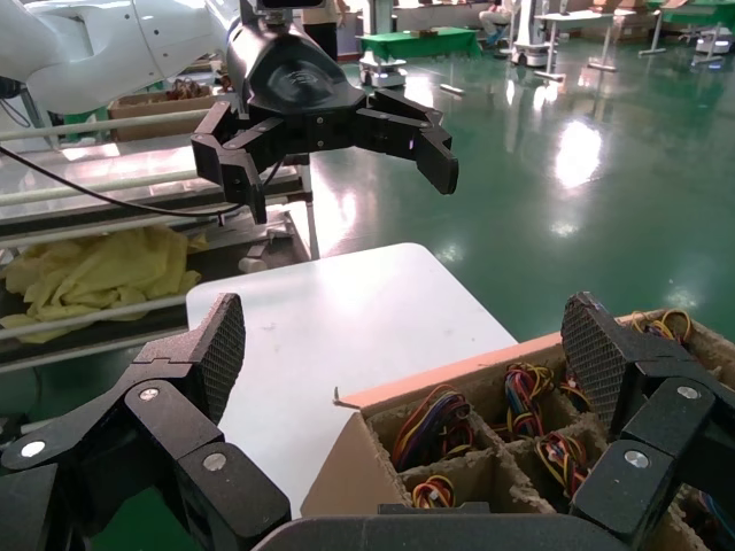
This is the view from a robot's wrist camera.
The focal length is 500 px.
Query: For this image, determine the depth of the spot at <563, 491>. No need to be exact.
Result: 40 centimetres
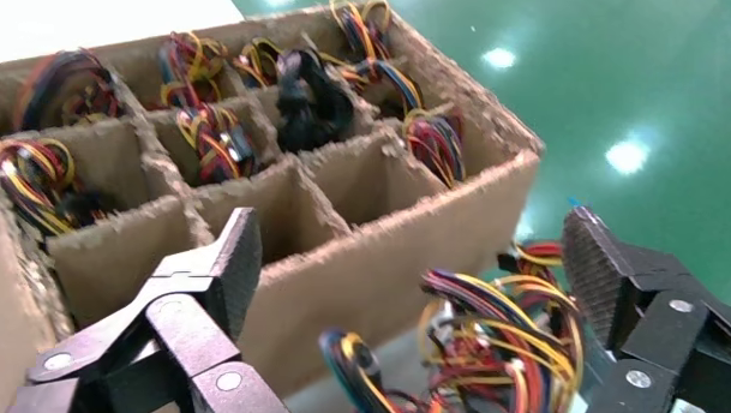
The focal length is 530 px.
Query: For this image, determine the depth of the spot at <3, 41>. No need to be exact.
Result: 77 centimetres
